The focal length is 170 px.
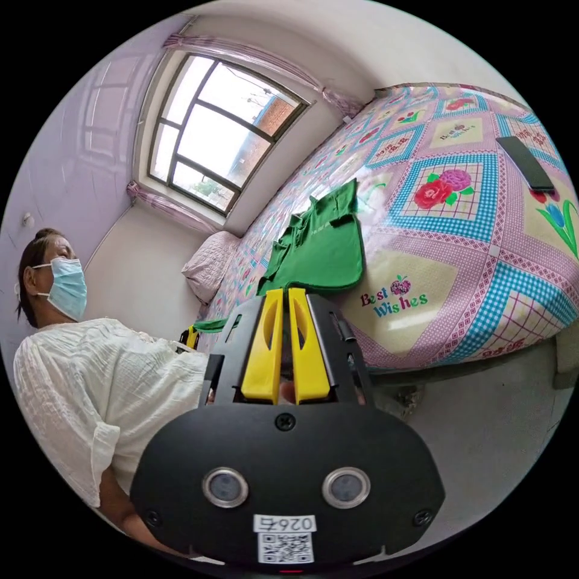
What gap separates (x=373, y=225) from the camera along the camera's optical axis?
1.401 ft

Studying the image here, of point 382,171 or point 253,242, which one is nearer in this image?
point 382,171

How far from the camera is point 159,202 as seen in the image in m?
2.274

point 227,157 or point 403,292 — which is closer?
point 403,292

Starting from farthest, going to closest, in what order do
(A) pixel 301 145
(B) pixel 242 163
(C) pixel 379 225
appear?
(B) pixel 242 163 > (A) pixel 301 145 > (C) pixel 379 225

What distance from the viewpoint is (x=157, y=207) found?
92.38 inches

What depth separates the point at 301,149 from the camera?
161.8 centimetres

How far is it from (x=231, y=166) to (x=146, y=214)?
6.698 ft

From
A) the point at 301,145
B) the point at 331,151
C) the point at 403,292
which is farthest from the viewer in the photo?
the point at 301,145

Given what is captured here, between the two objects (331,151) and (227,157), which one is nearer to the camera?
(331,151)

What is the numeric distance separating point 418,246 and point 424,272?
63 millimetres

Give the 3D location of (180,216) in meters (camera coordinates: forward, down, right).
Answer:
(2.537, -1.427, -2.006)

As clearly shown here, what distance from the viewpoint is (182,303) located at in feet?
8.527

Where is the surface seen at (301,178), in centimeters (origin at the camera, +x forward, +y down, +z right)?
(142.5, -112.9, 11.9)

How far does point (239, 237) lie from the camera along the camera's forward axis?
2.916 meters

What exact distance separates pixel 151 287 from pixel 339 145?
3280 mm

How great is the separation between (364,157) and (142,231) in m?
3.672

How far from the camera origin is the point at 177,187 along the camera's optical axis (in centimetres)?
237.9

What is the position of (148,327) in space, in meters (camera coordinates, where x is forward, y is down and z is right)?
(2.198, 0.552, -2.358)

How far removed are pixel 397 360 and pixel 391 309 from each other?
104 mm

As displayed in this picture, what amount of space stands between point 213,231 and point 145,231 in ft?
4.717

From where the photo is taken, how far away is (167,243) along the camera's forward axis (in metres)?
2.623

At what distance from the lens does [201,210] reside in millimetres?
2633
